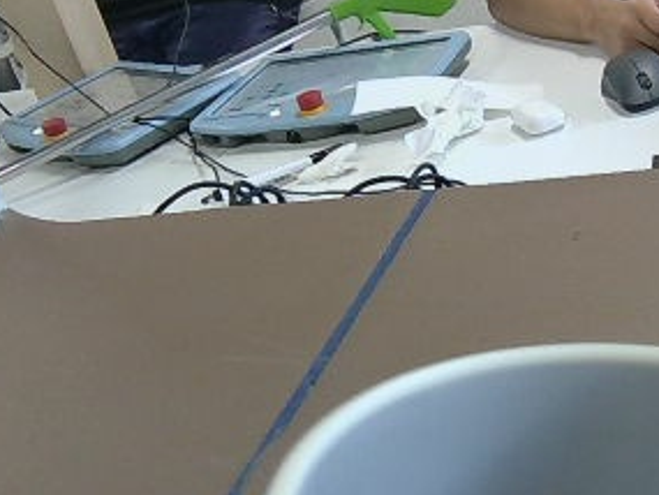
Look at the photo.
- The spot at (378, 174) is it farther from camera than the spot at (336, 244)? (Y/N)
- Y
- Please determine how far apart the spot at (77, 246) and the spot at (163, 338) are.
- 200 millimeters
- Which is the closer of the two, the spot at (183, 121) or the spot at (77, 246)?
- the spot at (77, 246)
